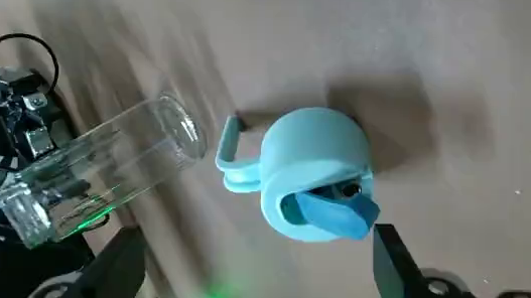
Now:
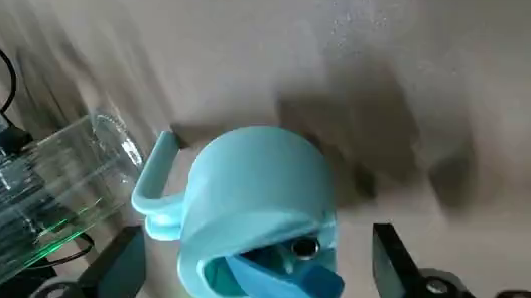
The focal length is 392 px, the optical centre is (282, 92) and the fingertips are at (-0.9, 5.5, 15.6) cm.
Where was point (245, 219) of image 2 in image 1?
[310, 167]
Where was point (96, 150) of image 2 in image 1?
[155, 127]
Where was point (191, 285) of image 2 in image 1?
[272, 218]
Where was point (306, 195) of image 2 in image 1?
[352, 153]
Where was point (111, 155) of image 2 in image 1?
[169, 133]
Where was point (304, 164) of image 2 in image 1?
[349, 133]
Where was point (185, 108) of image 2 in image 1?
[248, 97]
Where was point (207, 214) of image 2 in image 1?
[282, 165]
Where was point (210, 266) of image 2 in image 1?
[283, 202]
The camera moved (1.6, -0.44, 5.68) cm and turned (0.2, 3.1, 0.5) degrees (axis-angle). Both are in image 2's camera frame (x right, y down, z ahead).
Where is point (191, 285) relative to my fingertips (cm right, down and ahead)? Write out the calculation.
In image 1: (272, 218)
Lens distortion: small
With the camera's turn undone = (272, 218) rotated by (-0.2, -3.1, -0.5) degrees = (252, 220)
Parallax in y = 220 - 285 = -65 px
Pixels from centre = 220 - 92 = 128 px
Depth = (focal length * move down - pixels from centre * move ahead) / parallax = (392 * (-0.44) - 128 * 5.68) / (-65) = (-172.48 - 727.04) / (-65) = -899.52 / (-65) = 13.8 cm
Right of the camera = (x - centre x) * depth / focal length = (191 - 282) * 13.8 / 392 = -3.2 cm
Down from the camera = (y - centre y) * depth / focal length = (285 - 92) * 13.8 / 392 = 6.8 cm
From the fingertips = (right, down, depth) - fingertips = (-3.2, 6.8, 13.8) - (-0.9, 5.5, 15.6) = (-2.3, 1.3, -1.8) cm
Would closing now pinch that exact spot? maybe
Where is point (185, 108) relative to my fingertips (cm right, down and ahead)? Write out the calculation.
In image 1: (248, 97)
Lens distortion: small
With the camera's turn undone = (248, 97) rotated by (-0.2, -3.1, -0.5) degrees = (227, 99)
Parallax in x = 227 - 185 = 42 px
Pixels from centre = 227 - 282 = -55 px
Depth = (focal length * move right - pixels from centre * move ahead) / parallax = (392 * 1.6 - (-55) * 5.68) / 42 = (627.2 - (-312.4)) / 42 = 939.6 / 42 = 22.4 cm
Right of the camera = (x - centre x) * depth / focal length = (185 - 282) * 22.4 / 392 = -5.5 cm
Down from the camera = (y - centre y) * depth / focal length = (108 - 92) * 22.4 / 392 = 0.9 cm
From the fingertips = (right, down, depth) - fingertips = (-5.5, 0.9, 22.4) - (-0.9, 5.5, 15.6) = (-4.6, -4.6, 6.8) cm
Would closing now pinch that exact spot? no
